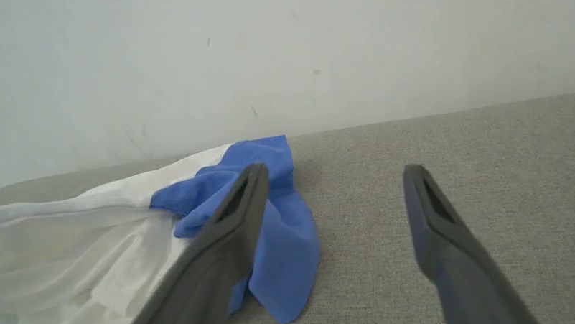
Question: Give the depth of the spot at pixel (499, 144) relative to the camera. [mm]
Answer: 312 mm

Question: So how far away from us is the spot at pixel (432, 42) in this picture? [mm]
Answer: 471 mm

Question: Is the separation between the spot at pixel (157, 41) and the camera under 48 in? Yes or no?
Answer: Yes

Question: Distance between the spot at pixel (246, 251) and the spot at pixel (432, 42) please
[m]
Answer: 0.480 m

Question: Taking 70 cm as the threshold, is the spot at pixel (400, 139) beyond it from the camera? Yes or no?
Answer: No

